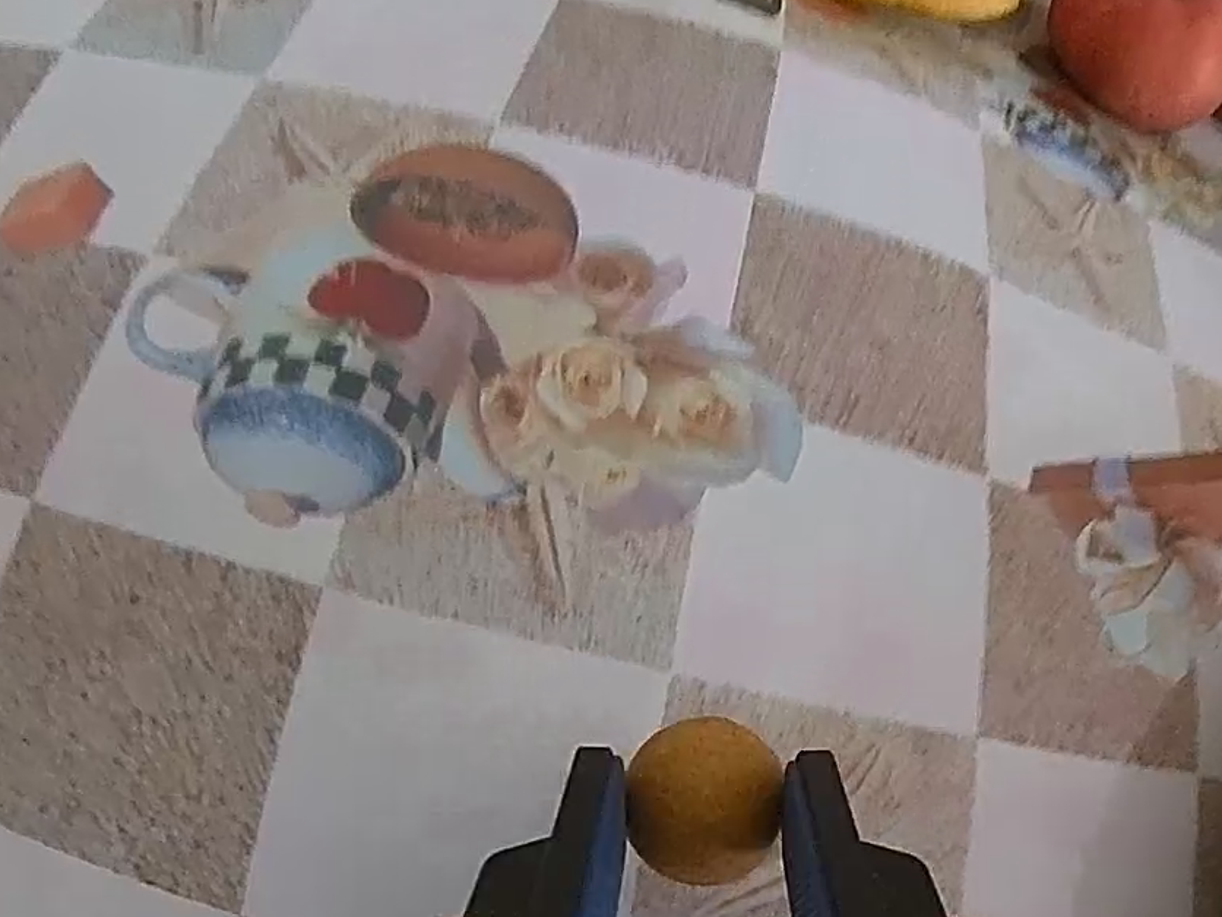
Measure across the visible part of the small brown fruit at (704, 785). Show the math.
Real size: about 2.5 cm
Edge pixels: (704, 715), (704, 887)
Size in the image = 887 - 715 = 172 px
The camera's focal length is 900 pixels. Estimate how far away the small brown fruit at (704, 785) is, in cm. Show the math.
Depth = focal length * real size / size in the image = 900 * 2.5 / 172 = 13.1 cm
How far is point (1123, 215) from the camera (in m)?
0.26
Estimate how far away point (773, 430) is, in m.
0.19
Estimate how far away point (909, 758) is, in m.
0.17
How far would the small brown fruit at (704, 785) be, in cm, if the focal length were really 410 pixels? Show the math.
Depth = focal length * real size / size in the image = 410 * 2.5 / 172 = 6.0 cm
